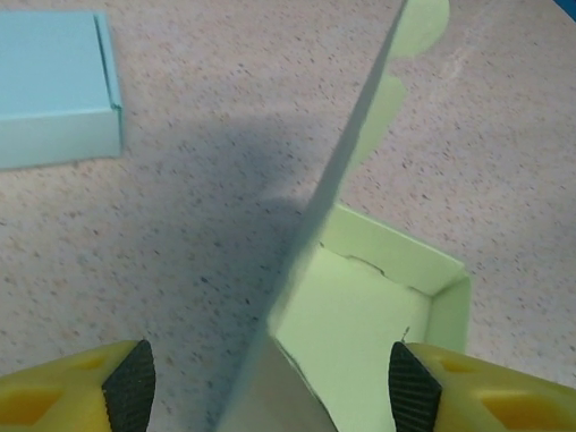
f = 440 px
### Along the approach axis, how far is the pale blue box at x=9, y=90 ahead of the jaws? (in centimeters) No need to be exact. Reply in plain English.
Approximately 20 centimetres.

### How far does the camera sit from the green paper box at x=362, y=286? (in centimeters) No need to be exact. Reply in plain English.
About 29 centimetres from the camera.

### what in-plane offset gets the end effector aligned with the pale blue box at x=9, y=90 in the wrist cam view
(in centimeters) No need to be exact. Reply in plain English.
That's 16 centimetres to the left and 1 centimetre up.

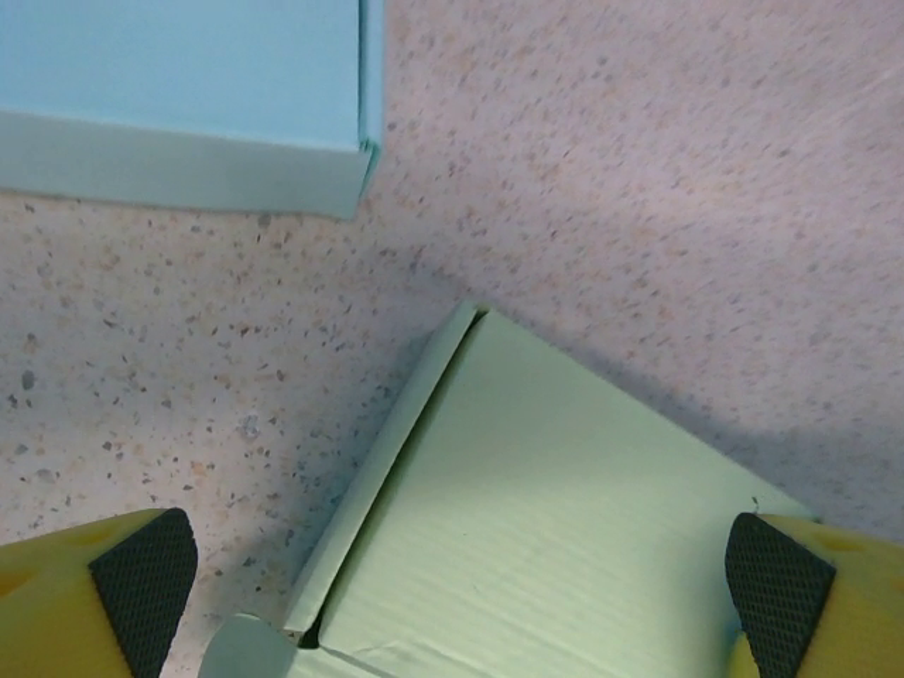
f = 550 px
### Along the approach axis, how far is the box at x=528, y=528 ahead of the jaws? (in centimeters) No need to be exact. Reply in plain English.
Approximately 5 centimetres.

